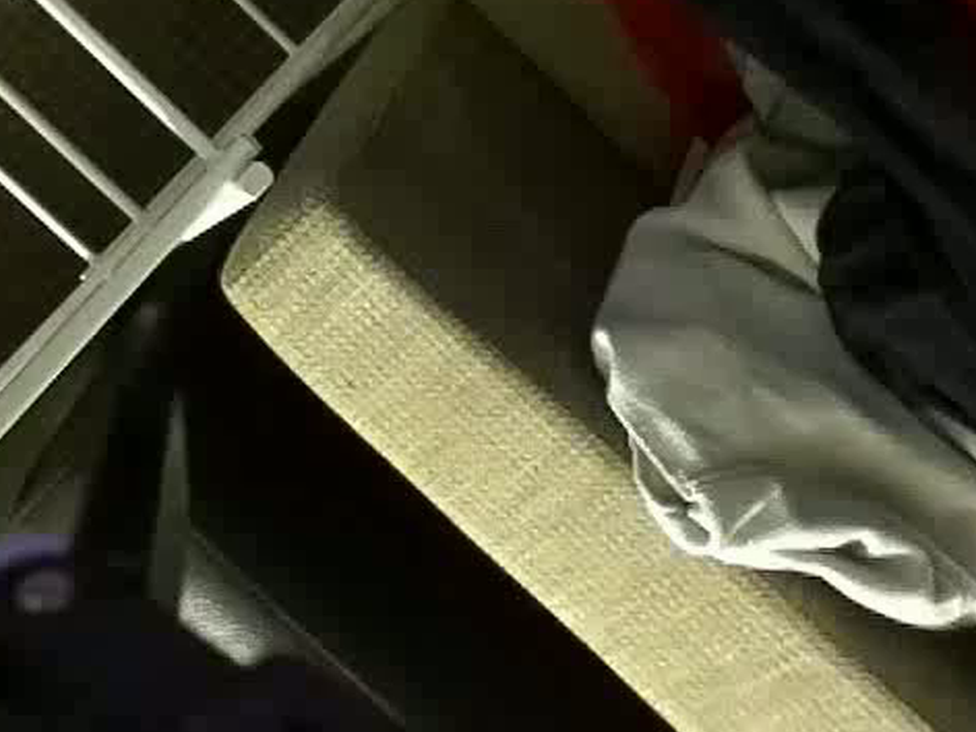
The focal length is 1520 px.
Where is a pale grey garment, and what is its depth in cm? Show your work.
Position in the image: (807, 478)
Edges: (663, 525), (898, 398)
Size in the image = sqrt((898 - 663)^2 + (525 - 398)^2) = 267 px
Actual size: about 13.1 cm
Depth = focal length * actual size / size in the image = 1520 * 13.1 / 267 = 74.6 cm
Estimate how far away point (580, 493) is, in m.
0.775
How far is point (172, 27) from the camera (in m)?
1.445
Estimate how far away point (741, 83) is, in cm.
83.4
